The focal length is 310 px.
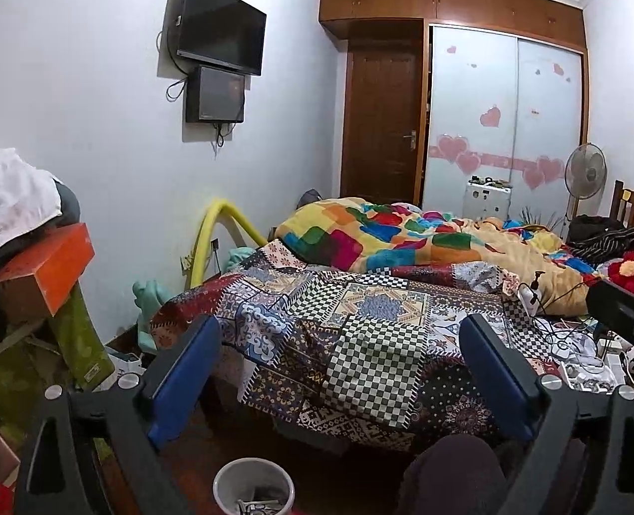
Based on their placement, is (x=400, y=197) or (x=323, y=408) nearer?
(x=323, y=408)

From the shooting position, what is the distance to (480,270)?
35.33 inches

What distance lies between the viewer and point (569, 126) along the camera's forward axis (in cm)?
178.0

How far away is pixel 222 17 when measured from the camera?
3.774 feet

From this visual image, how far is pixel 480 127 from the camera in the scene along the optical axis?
2.119 meters

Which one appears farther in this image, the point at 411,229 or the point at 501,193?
the point at 501,193

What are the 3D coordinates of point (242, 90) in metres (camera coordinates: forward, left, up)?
(1.509, 0.438, 0.927)

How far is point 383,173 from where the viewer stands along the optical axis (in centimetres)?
317.7

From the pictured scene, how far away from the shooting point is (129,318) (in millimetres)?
1196

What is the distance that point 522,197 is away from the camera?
2170 mm

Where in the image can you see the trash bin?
[253,492]

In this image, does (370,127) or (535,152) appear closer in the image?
(535,152)

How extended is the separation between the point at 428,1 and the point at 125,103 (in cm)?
250.8

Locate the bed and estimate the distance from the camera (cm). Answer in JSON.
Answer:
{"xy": [339, 310], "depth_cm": 77.0}

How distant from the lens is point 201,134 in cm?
142.3

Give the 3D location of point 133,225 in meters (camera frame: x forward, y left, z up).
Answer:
(1.159, 0.802, 0.121)

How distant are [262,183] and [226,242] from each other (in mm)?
521

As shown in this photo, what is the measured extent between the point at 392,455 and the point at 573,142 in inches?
107.80

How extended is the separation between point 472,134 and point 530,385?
2638 mm
